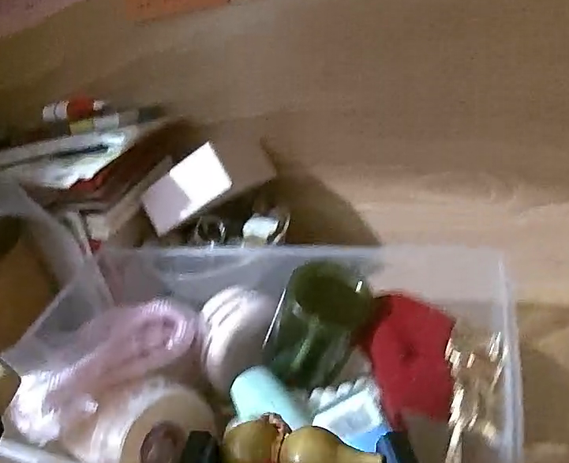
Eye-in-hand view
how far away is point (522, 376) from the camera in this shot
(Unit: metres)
0.251
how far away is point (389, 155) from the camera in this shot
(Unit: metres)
0.343
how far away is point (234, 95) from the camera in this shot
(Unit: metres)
0.356
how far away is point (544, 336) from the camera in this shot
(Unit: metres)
0.274
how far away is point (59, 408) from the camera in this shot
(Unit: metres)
0.182
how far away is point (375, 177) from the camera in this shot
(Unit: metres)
0.354
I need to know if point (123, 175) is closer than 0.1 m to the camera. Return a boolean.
false
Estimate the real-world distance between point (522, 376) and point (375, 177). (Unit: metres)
0.175
